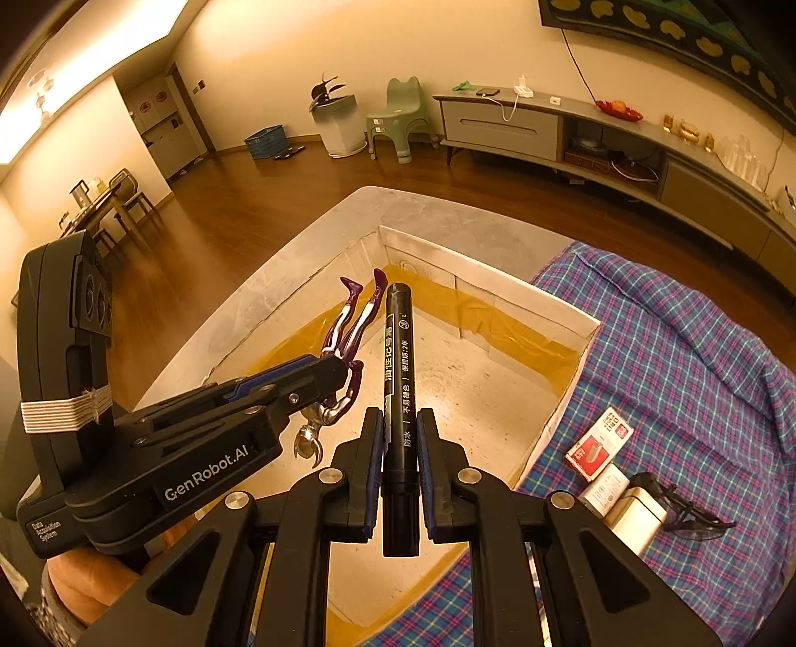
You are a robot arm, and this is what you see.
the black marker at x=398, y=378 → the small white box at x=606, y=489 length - 220 mm
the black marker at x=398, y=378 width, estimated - 12 mm
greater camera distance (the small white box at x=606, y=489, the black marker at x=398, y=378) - the small white box
